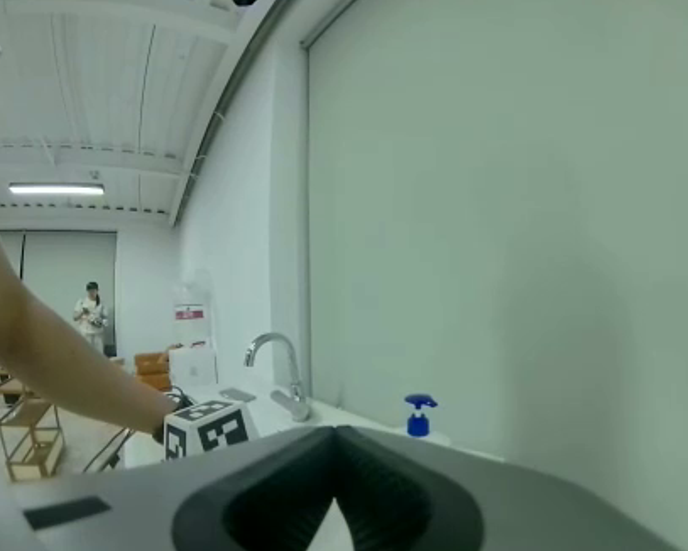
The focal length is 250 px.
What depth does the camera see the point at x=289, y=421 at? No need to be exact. 65 centimetres
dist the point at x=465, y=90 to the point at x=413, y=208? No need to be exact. 35 centimetres
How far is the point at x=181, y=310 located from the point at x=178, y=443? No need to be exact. 171 centimetres
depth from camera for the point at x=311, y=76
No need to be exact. 117 centimetres
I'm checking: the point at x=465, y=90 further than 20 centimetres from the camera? yes
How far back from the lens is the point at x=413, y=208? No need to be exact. 68 centimetres
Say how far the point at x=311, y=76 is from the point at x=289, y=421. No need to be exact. 156 centimetres
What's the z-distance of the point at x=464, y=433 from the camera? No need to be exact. 51 centimetres
